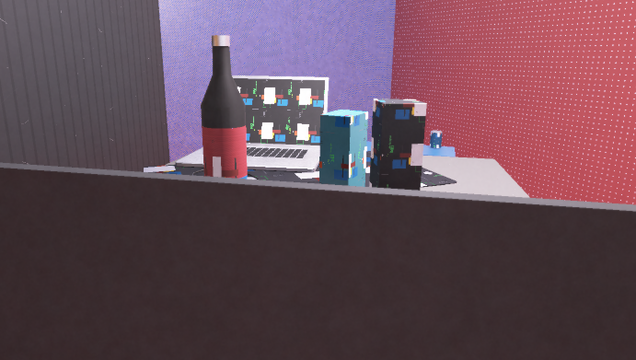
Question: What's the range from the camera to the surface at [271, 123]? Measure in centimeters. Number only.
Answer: 128.8

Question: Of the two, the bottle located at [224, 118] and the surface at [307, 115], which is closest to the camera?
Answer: bottle located at [224, 118]

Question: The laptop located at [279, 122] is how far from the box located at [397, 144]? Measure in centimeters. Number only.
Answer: 66.5

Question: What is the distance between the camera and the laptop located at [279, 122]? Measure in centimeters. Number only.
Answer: 128.5

